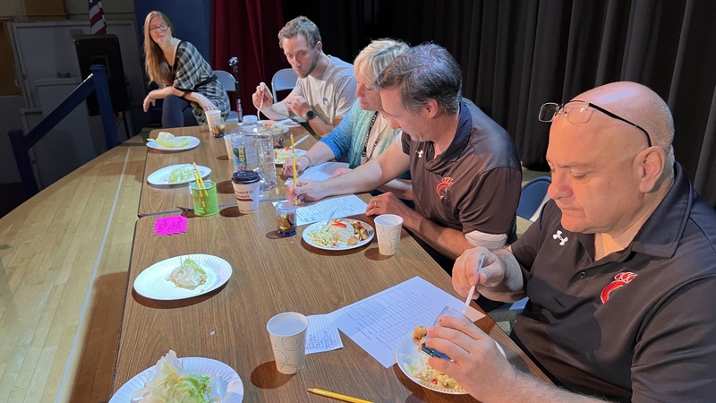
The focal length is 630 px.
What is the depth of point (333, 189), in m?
1.74
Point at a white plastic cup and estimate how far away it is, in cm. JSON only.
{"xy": [288, 341], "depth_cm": 102.3}
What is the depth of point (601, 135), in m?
1.00
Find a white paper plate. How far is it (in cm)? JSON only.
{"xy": [421, 364], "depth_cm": 104.9}
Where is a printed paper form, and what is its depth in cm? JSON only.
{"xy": [395, 316], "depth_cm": 117.2}
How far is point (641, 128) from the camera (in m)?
0.99
